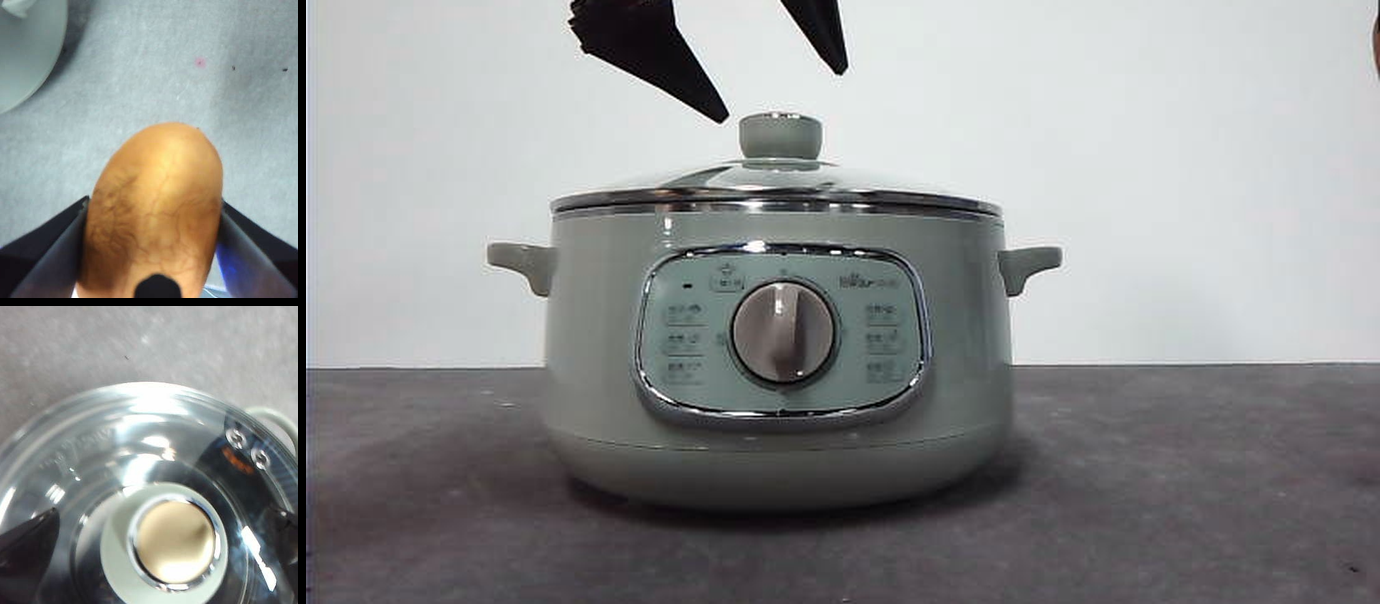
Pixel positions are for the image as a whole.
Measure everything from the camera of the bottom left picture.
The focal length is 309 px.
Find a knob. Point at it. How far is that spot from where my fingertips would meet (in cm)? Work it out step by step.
Where the fingertips would meet: pixel (163, 516), depth ≈ 13.3 cm
Knob: pixel (169, 545), depth ≈ 15.0 cm
Forward = object depth - fingertip depth = 15.0 - 13.3 = 1.7 cm
Right of the fingertips ≈ 0.3 cm
Down from the fingertips ≈ 1.8 cm
Straight-line distance = sqrt(forward^2 + right^2 + down^2) = sqrt(1.7^2 + 0.3^2 + 1.8^2) = 2.5 cm
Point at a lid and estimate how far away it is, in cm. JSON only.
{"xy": [78, 467], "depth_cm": 25.2}
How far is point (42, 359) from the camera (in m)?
0.394
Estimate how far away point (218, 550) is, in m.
0.154
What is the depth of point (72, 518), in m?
0.279
